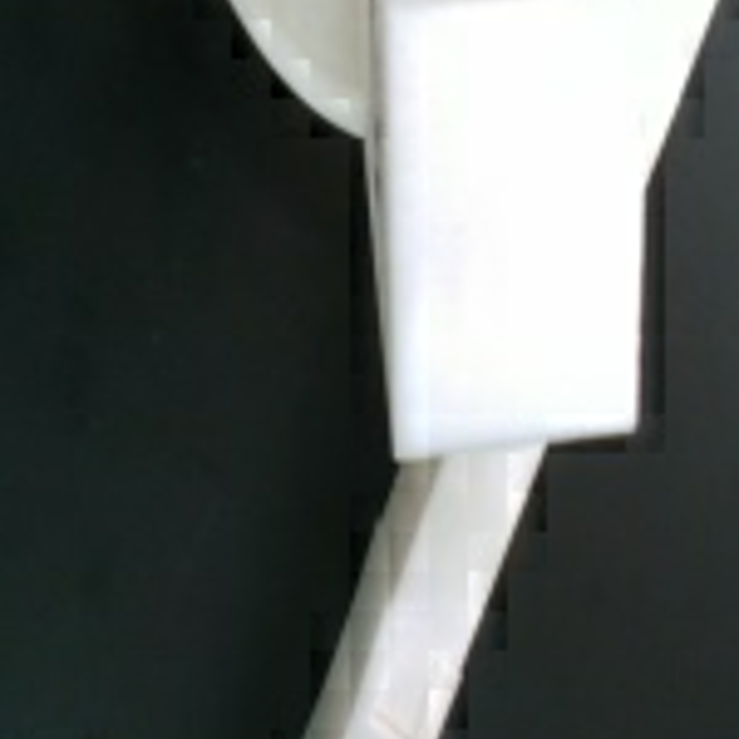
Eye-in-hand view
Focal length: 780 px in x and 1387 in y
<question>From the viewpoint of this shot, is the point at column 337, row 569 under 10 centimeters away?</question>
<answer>no</answer>
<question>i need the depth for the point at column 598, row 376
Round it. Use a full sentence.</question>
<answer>Judging by eye, the point at column 598, row 376 is 11 centimeters from the camera.</answer>
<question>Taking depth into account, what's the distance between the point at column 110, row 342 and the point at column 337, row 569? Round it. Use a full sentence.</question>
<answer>Measured point to point, the point at column 110, row 342 and the point at column 337, row 569 are 7 centimeters apart.</answer>
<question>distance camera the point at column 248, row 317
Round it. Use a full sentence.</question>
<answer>The camera depth at the point at column 248, row 317 is 20 centimeters.</answer>
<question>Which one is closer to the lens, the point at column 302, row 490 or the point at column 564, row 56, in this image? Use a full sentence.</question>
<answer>Of the point at column 564, row 56 and the point at column 302, row 490, the one nearer the lens is the point at column 564, row 56.</answer>
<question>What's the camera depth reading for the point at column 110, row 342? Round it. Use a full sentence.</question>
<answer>The camera is separated from the point at column 110, row 342 by 20 centimeters.</answer>
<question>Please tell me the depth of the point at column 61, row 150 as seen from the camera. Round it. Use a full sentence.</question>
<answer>The distance between the lens and the point at column 61, row 150 is 19 centimeters.</answer>
